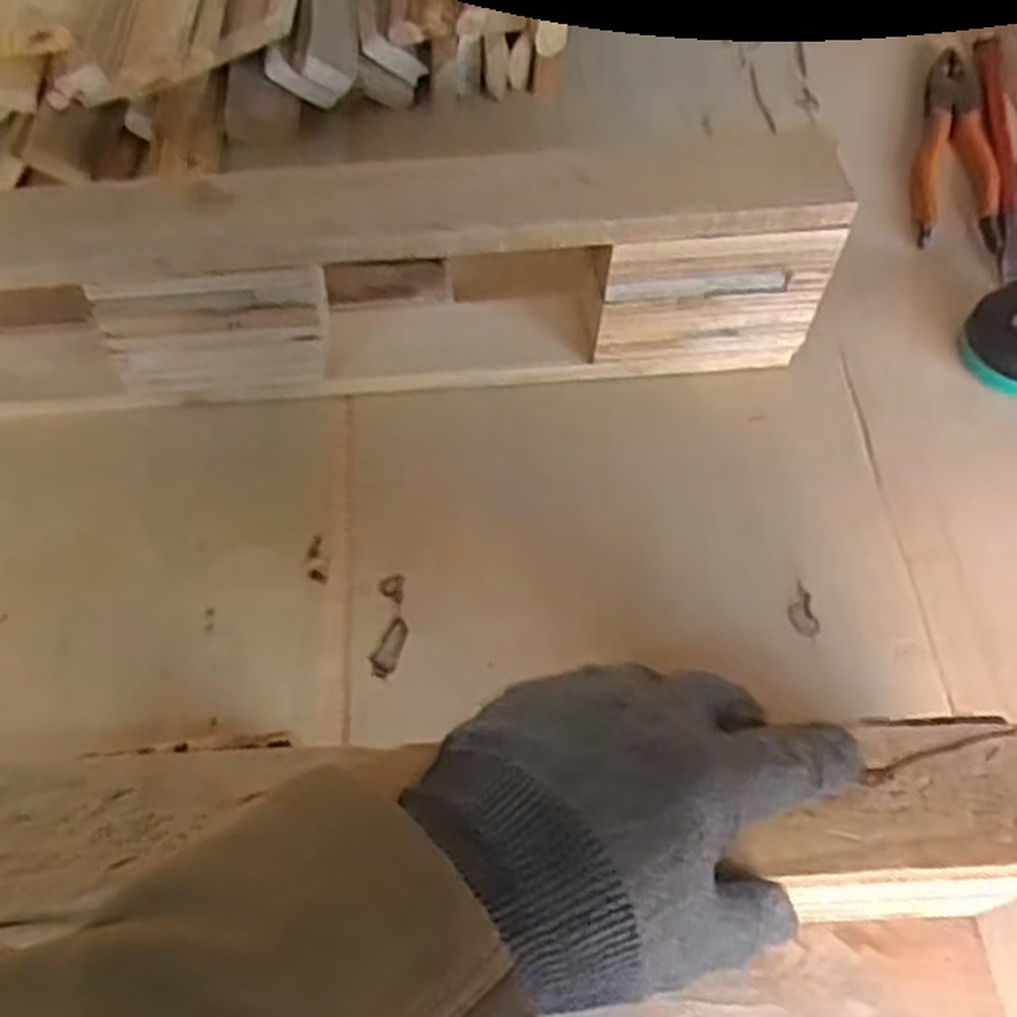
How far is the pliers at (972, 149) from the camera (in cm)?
63.3
